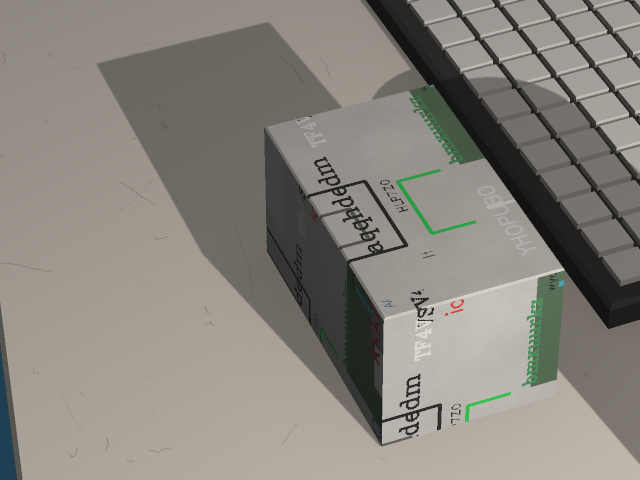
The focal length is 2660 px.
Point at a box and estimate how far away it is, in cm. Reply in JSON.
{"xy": [412, 263], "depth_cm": 100.5}
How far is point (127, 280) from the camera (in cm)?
110.0
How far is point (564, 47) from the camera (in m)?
1.190
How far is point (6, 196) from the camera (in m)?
1.140
